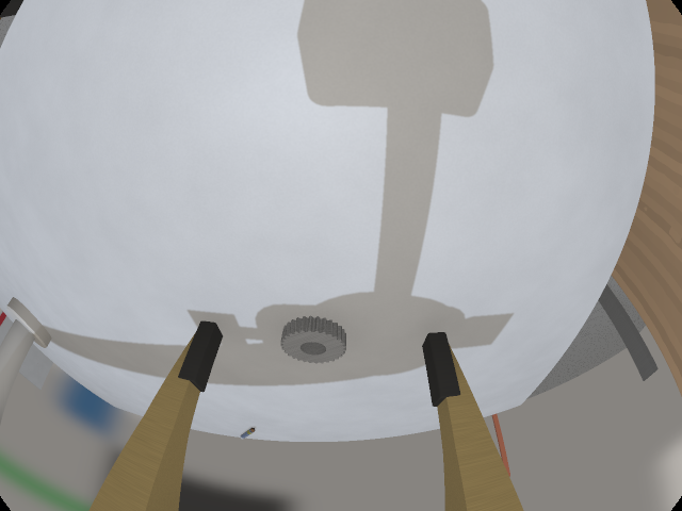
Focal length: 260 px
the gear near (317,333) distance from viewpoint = 4.3 inches
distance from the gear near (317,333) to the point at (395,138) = 3.3 inches
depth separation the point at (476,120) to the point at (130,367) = 5.0 inches
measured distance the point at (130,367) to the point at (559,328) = 14.9 inches
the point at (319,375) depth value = 6.1 inches
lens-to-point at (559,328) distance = 5.2 inches
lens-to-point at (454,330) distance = 4.8 inches
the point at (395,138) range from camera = 2.6 inches
